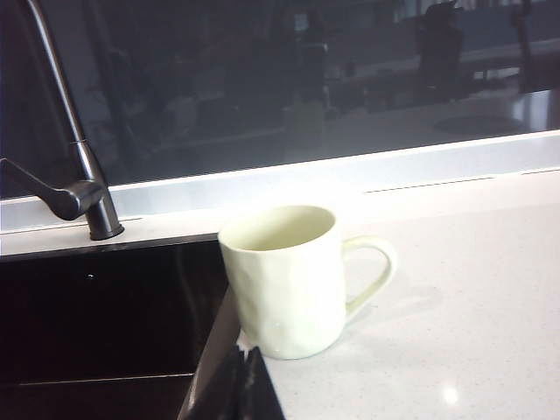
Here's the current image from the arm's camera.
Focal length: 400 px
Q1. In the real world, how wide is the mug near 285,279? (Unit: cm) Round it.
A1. about 12 cm

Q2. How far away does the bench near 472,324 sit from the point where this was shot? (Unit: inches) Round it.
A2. about 12 in

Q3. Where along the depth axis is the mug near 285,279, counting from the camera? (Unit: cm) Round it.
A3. about 26 cm

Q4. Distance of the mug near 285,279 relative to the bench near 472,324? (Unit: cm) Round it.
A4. about 15 cm

